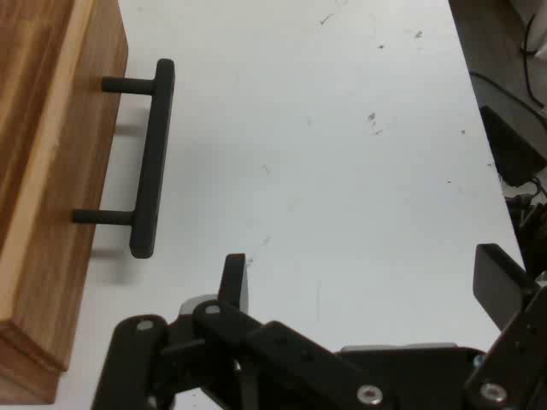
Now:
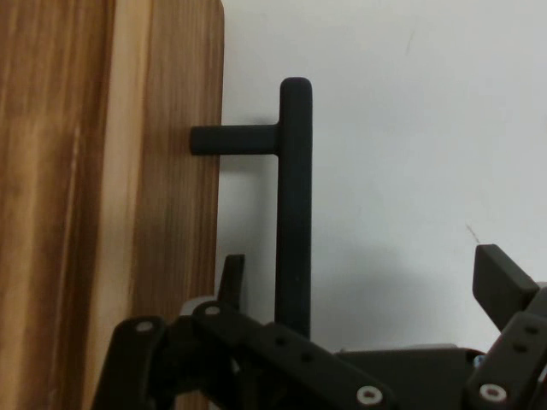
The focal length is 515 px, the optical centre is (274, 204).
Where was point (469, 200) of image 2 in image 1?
[262, 154]
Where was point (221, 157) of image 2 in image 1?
[115, 125]
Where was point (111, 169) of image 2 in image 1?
[67, 48]
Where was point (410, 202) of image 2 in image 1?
[229, 153]
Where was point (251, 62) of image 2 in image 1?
hidden
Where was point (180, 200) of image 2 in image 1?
[93, 102]
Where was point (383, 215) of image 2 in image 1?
[213, 159]
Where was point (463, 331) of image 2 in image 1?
[253, 215]
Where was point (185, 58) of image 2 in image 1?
[106, 42]
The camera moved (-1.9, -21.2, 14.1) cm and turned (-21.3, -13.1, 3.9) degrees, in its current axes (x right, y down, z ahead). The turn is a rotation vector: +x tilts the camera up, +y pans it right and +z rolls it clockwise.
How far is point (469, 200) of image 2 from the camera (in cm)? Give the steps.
Same point in image 1: (262, 154)
Lens distortion: small
With the camera's turn undone = (262, 154) rotated by (21.3, 13.1, -3.9) degrees = (377, -64)
Shift in y = -64 - 200 = -264 px
Pixels from centre = -64 - 204 = -268 px
Depth = (focal length · move down - pixels from centre · move ahead) / shift = (515 · (-21.2) - (-268) · 14.1) / (-264) = (-10918 - (-3778.8)) / (-264) = -7139.2 / (-264) = 27.0 cm
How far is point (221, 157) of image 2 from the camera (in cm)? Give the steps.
Same point in image 1: (115, 125)
Lens distortion: small
With the camera's turn undone = (115, 125) rotated by (21.3, 13.1, -3.9) degrees = (214, -76)
Shift in y = -76 - 157 = -233 px
Pixels from centre = -76 - 204 = -280 px
Depth = (focal length · move down - pixels from centre · move ahead) / shift = (515 · (-21.2) - (-280) · 14.1) / (-233) = (-10918 - (-3948)) / (-233) = -6970 / (-233) = 29.9 cm
